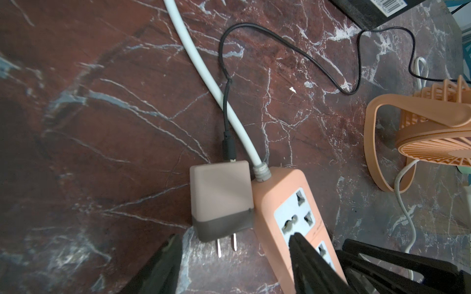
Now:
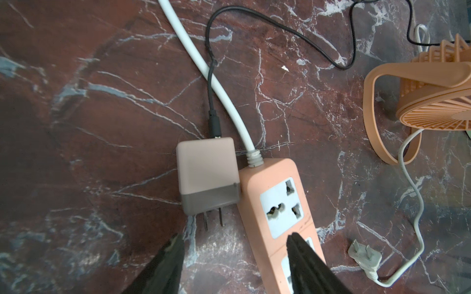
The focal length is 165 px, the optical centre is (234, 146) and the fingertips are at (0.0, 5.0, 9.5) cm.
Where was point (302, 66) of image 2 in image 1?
[309, 88]
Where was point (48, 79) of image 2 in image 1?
[45, 83]
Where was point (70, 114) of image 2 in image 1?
[65, 123]
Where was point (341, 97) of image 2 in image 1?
[344, 122]
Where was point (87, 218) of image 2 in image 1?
[73, 239]
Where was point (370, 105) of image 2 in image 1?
[371, 132]
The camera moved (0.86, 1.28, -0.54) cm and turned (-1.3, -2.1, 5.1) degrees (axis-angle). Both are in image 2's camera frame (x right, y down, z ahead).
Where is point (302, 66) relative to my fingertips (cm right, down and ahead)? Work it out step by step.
In image 1: (309, 88)
Lens distortion: small, but non-square pixels can throw off triangulation
Depth ≈ 18.9 cm
Right of the camera ≈ 7.8 cm
Down from the camera ≈ -8.6 cm
From the fingertips = (right, down, depth) − fingertips = (7.8, -8.6, 18.9) − (0.0, 5.0, 9.5) = (7.8, -13.6, 9.4) cm
Is that point where the fingertips would close? no
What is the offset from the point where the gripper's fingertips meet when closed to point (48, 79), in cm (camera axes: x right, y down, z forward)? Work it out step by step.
In image 1: (45, 83)
Lens distortion: small
Corrected for the turn = (45, 83) rotated by (1.3, 2.1, -5.1) degrees = (52, 98)
Parallax in y = 98 − 79 = 19 px
Pixels from centre = 98 − 146 = -48 px
Depth = (focal length × move down − pixels from centre × move ahead) / parallax = (165 × 1.28 − (-48) × (-0.54)) / 19 = (211.2 − 25.92) / 19 = 185.28 / 19 = 9.8 cm
Right of the camera ≈ -11.1 cm
Down from the camera ≈ -3.8 cm
From the fingertips = (right, down, depth) − fingertips = (-11.1, -3.8, 9.8) − (0.0, 5.0, 9.5) = (-11.1, -8.8, 0.3) cm
Is that point where the fingertips would close? no
